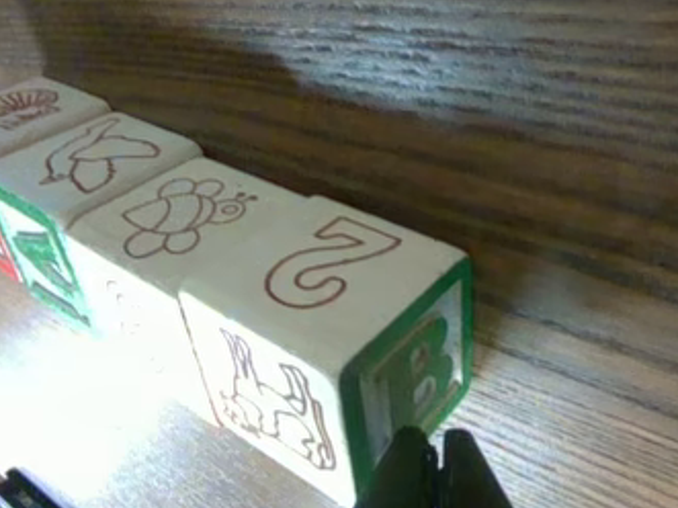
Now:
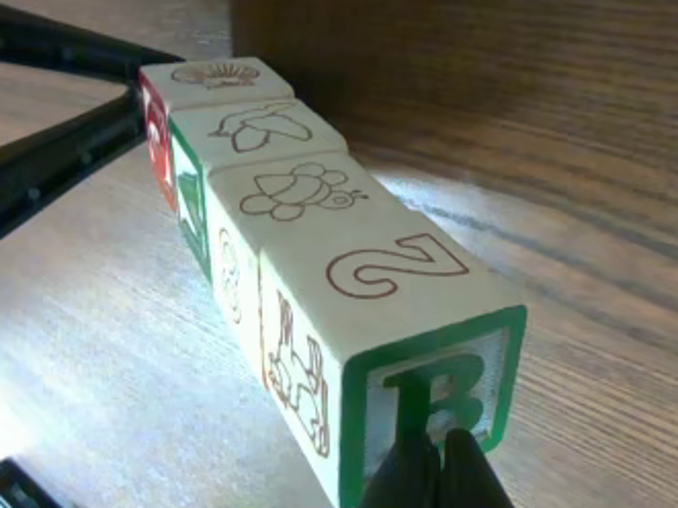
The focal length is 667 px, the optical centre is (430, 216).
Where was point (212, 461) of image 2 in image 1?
[137, 464]
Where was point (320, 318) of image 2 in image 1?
moved
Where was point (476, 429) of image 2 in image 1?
moved
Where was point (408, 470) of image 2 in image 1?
on the gripper
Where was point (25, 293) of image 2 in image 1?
out of view
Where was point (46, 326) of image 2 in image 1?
out of view
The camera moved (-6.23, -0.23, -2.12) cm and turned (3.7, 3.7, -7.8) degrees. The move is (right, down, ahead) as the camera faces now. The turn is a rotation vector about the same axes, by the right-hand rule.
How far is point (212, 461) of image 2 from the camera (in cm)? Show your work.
Same point in image 1: (137, 464)
Lens distortion: small
Without the rotation = (137, 464) rotated by (-3.7, -3.7, 7.8) degrees = (40, 475)
Parallax in x = 40 − 212 = -172 px
Pixels from centre = 40 − 430 = -390 px
Depth = (focal length × move right − pixels from centre × move ahead) ÷ parallax = (667 × (-6.23) − (-390) × (-2.12)) ÷ (-172) = (-4155.41 − 826.8) ÷ (-172) = -4982.21 ÷ (-172) = 29.0 cm
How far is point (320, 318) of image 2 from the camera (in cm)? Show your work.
Same point in image 1: it moved, so can't triangulate
Depth by eye ≈ 8.8 cm
